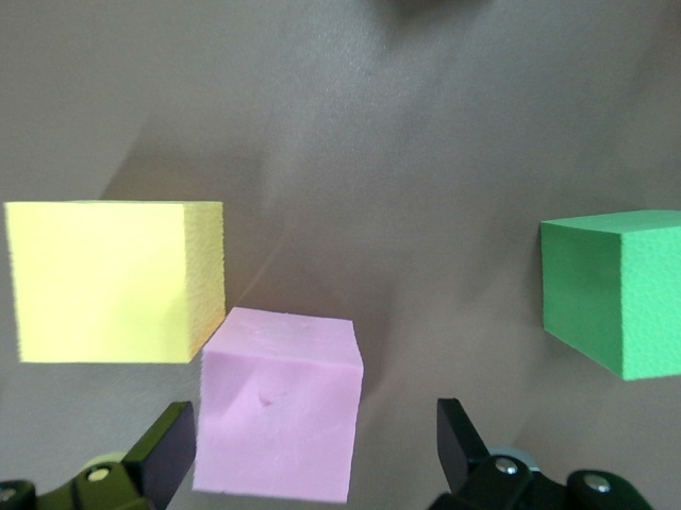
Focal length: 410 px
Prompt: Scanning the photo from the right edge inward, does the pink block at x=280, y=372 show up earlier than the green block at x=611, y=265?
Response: No

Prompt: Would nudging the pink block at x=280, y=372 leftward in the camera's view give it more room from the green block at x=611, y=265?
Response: Yes

